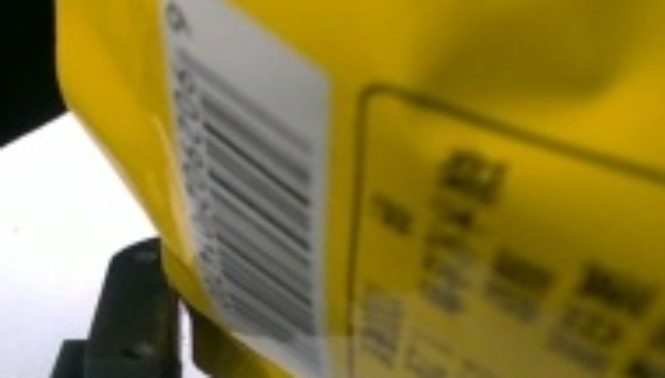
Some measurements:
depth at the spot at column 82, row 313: 27.9 centimeters
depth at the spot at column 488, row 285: 5.1 centimeters
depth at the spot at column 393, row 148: 5.0 centimeters
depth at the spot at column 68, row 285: 29.3 centimeters
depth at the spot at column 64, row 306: 28.4 centimeters
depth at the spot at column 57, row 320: 27.9 centimeters
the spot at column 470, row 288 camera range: 5.2 centimeters
